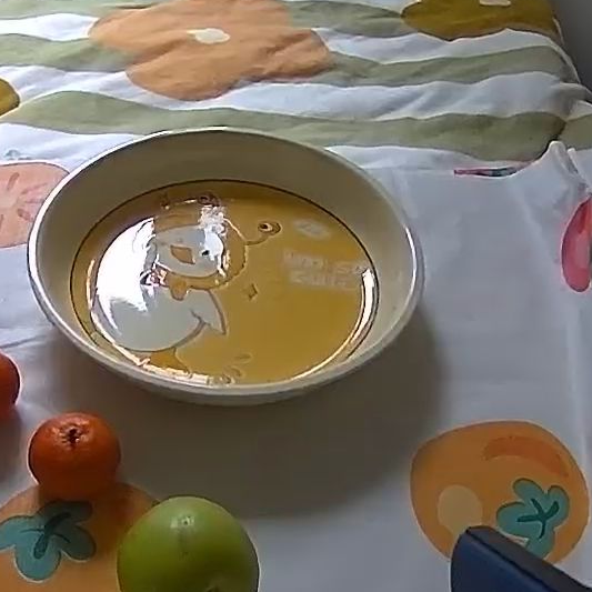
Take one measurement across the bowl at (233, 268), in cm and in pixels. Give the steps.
Real size ≈ 19.5 cm
Edge pixels: (29, 267), (421, 267)
Size in pixels = 421 − 29 = 392 px
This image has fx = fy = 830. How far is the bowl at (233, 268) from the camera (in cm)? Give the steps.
Depth = focal length × real size / size in pixels = 830 × 19.5 / 392 = 41.3 cm
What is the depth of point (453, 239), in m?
0.466
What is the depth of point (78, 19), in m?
1.002
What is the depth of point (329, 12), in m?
1.020
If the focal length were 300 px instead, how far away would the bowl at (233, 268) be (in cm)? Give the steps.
Depth = focal length × real size / size in pixels = 300 × 19.5 / 392 = 14.9 cm
